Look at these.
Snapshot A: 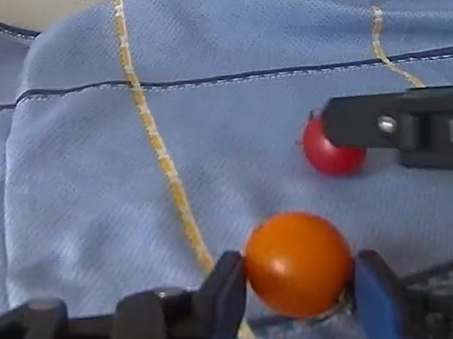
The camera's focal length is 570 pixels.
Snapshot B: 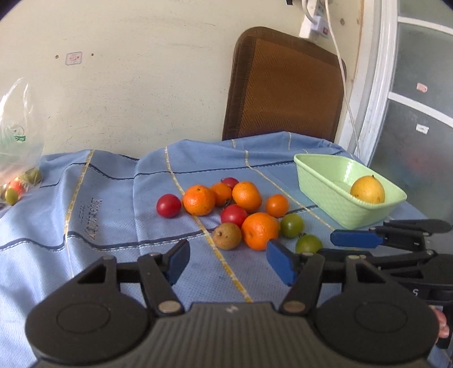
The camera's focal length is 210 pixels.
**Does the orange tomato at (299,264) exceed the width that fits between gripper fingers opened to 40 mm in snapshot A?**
nope

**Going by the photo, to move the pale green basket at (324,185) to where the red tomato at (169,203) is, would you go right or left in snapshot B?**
left

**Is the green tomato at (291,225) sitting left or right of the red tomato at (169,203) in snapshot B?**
right

